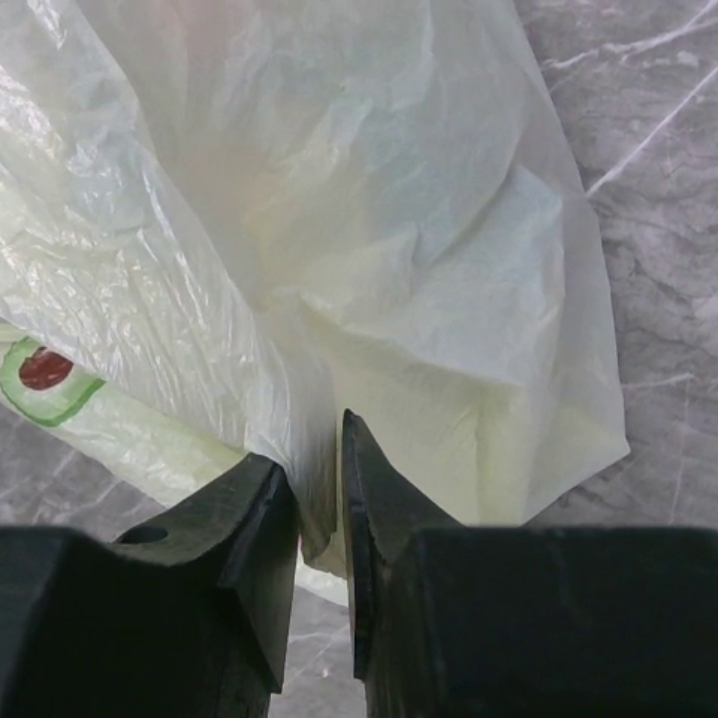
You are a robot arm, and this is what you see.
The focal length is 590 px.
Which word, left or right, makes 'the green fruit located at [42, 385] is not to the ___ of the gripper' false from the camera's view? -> left
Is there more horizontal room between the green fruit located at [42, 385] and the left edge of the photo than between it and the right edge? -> no
